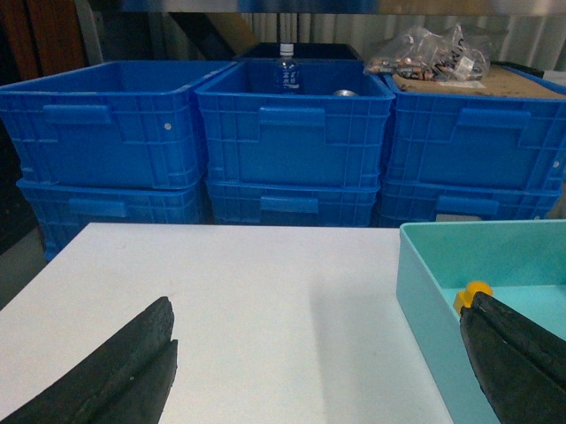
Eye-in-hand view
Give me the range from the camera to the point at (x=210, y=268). 20.5 inches
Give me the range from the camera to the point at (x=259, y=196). 25.4 inches
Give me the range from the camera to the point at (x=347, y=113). 22.1 inches
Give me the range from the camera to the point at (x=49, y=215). 25.5 inches
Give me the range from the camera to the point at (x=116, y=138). 22.2 inches
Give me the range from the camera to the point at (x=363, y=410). 13.1 inches
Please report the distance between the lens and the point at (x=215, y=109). 22.6 inches
